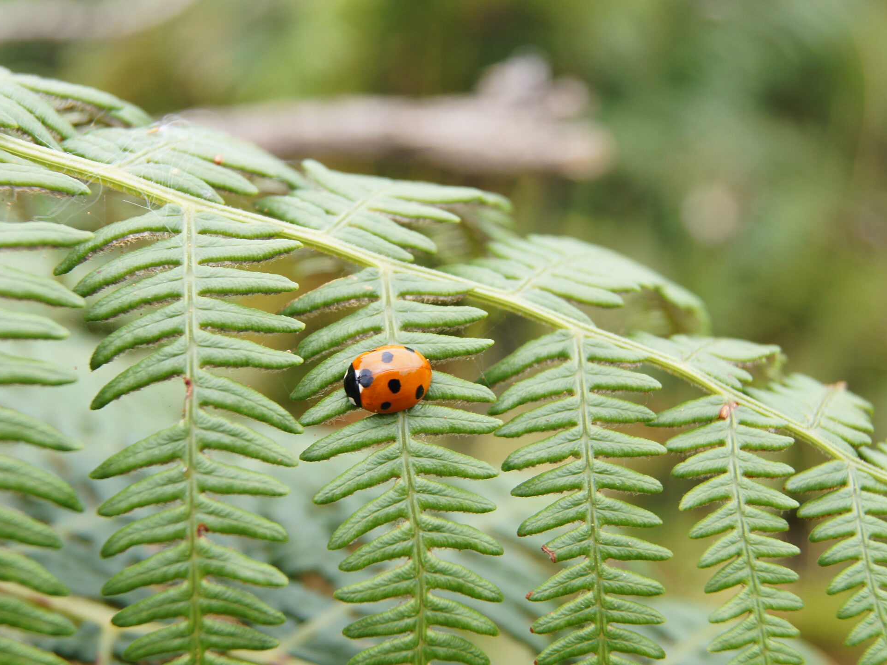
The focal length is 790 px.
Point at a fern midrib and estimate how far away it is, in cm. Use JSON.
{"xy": [373, 258], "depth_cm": 7.2}
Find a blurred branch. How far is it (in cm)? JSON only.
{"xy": [437, 126], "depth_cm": 17.8}
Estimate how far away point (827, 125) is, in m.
0.216
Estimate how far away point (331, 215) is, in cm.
7.5
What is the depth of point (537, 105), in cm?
18.0
